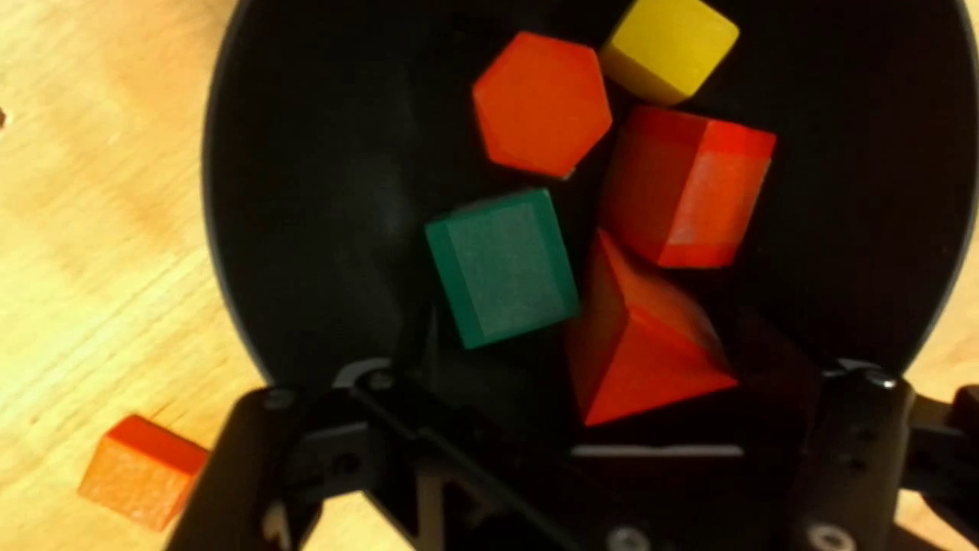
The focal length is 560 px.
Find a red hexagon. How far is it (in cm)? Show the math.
Location: (543, 104)
Endpoints: (473, 88), (612, 122)
Size in pixels = √((612 − 473)² + (122 − 88)²) = 143 px
Real size ≈ 3.8 cm
Depth = focal length × real size ÷ size in pixels = 560 × 3.8 ÷ 143 = 14.9 cm
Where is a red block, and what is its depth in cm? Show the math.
Location: (693, 192)
Endpoints: (659, 266), (704, 117)
Size in pixels = √((704 − 659)² + (266 − 117)²) = 156 px
Real size ≈ 3.9 cm
Depth = focal length × real size ÷ size in pixels = 560 × 3.9 ÷ 156 = 14.0 cm
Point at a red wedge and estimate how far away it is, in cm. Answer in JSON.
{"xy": [650, 368], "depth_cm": 14.7}
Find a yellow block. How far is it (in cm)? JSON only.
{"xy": [674, 46], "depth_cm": 15.0}
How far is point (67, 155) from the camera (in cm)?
18.4
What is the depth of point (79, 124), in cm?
18.2
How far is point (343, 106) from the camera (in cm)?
15.6
